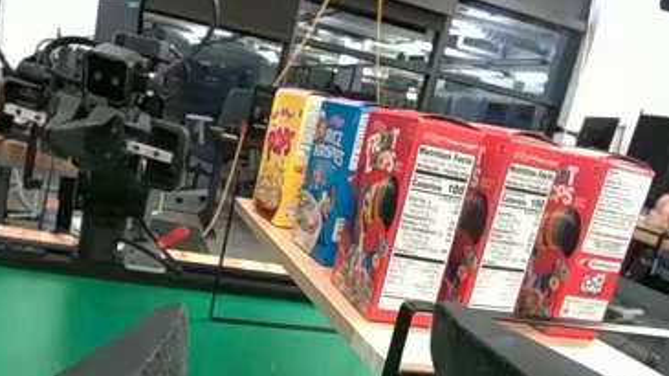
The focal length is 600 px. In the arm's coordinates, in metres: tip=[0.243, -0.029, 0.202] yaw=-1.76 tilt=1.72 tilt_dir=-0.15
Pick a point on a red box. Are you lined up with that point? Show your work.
Red box: at (424, 147)
Where the gripper would land if lowered vertically: below the image
Gap right in the image ~ 0.069 m
Gap up in the image ~ 0.227 m
Image right, in the arm's axes = (cos(yaw), sin(yaw)) = (cos(-1.76), sin(-1.76)) = (-0.188, -0.982)
Image up, in the arm's axes = (-sin(yaw), cos(yaw)) = (0.982, -0.188)
Move = gap right * image right + gap up * image up = 0.069 * (-0.188, -0.982) + 0.227 * (0.982, -0.188) = (0.210, -0.110) m
New position = tip + move = (0.243, -0.029) + (0.210, -0.110) = (0.453, -0.139) m
Length of the move = sqrt(0.210**2 + (-0.110)**2) = 0.237 m
Lined up (within 0.02 m)? 0.237 >= 0.02, so no
